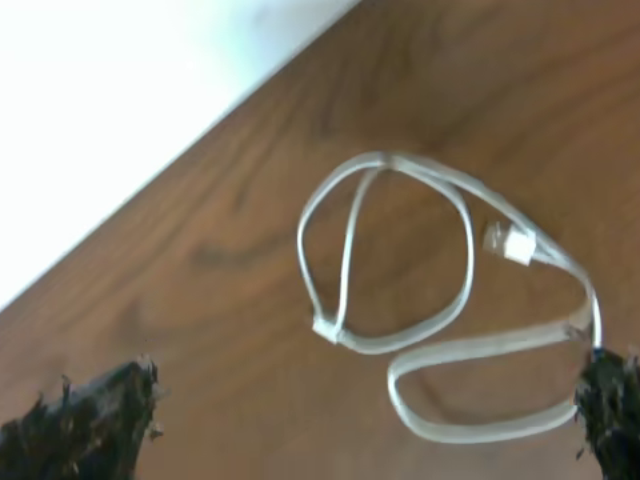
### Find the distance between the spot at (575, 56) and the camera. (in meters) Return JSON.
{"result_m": 0.225}

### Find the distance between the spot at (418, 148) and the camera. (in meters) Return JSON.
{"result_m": 0.248}

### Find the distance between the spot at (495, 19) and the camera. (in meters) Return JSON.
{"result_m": 0.241}

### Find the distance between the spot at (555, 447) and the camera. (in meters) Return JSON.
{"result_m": 0.207}

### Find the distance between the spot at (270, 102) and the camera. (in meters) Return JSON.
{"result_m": 0.284}

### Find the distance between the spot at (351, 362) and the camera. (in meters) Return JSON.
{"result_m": 0.247}

